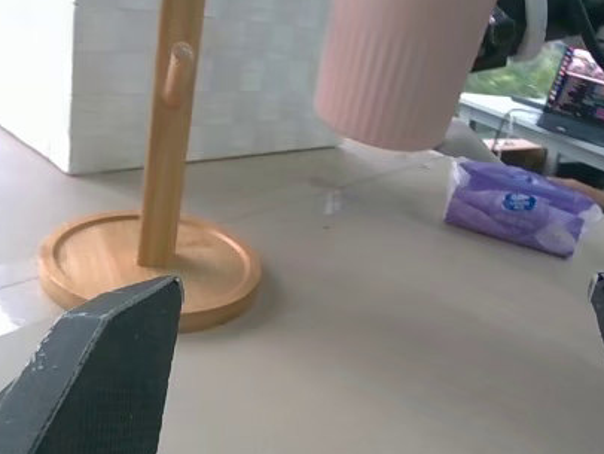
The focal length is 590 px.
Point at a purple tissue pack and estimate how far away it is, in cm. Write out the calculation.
Location: (502, 201)
Edges: (452, 187), (585, 225)
Apparent size = sqrt((585 - 452)^2 + (225 - 187)^2) = 138 px
True size ≈ 12.0 cm
Depth = focal length * true size / apparent size = 590 * 12.0 / 138 = 51.3 cm
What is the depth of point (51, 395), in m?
0.062
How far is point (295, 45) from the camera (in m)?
0.556
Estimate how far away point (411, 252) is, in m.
0.449
